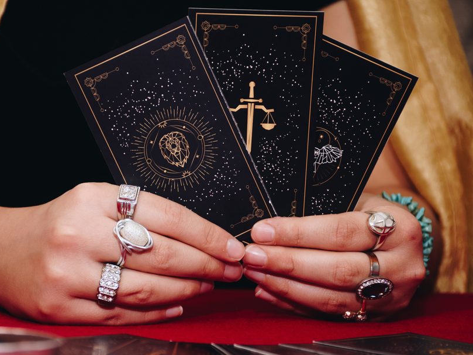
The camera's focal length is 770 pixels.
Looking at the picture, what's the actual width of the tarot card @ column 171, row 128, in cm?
6.7

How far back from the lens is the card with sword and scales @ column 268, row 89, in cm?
39.0

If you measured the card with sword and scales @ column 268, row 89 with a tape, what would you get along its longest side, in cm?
10.8

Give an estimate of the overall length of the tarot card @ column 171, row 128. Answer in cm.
11.1

